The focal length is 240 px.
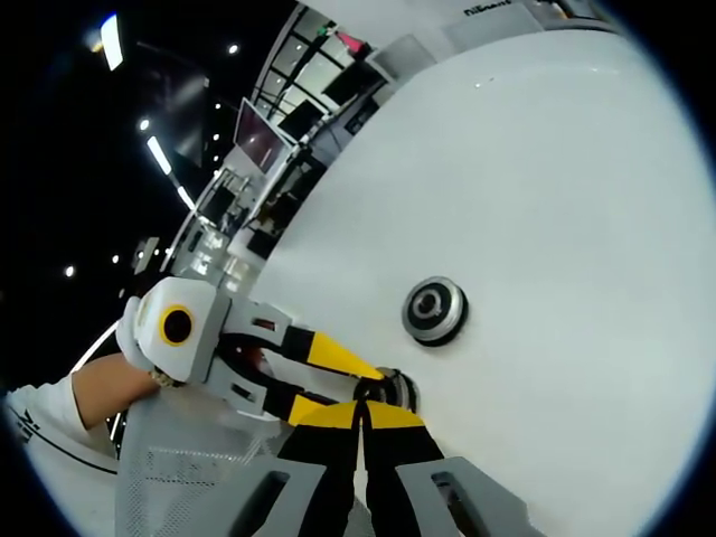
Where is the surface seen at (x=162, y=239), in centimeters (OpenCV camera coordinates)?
(-441.7, -102.2, 382.9)

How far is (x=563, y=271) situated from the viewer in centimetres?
10.0

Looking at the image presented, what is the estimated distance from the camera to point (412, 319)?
14.4 cm

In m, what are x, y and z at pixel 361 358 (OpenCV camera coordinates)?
(0.001, 0.059, 0.185)

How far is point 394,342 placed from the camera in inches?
6.69

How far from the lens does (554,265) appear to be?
0.106 m

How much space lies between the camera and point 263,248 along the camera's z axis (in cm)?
361.6

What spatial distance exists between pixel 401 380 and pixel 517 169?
0.196 metres

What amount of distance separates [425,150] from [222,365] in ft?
1.126

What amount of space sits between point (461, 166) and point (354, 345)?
21.2cm

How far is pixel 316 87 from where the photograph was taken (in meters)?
2.820

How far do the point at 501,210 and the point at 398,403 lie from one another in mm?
155

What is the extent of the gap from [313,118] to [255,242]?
7.072ft

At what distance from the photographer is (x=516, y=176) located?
153 mm

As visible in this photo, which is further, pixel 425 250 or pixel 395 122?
pixel 395 122

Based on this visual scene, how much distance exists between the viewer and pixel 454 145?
0.239m

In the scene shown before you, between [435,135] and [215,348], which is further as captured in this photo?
[435,135]

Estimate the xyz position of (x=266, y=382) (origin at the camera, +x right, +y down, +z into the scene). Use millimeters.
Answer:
(-64, 66, 144)

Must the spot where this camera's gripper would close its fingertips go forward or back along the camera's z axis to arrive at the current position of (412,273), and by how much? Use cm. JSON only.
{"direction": "forward", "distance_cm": 6.7}

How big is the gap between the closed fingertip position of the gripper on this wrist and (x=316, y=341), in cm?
4.5

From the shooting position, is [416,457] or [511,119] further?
[511,119]

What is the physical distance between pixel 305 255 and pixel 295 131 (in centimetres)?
259.1

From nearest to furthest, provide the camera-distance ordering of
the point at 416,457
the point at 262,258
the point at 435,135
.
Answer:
the point at 416,457 → the point at 435,135 → the point at 262,258

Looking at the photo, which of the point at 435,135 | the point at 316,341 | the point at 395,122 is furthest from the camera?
the point at 395,122

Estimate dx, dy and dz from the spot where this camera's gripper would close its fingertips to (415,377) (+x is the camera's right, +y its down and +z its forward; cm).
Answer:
(3.2, -0.2, 1.7)

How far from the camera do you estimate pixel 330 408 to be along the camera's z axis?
0.090m

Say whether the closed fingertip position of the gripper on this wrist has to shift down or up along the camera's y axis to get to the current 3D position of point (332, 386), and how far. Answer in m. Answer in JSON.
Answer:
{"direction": "down", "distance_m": 0.026}
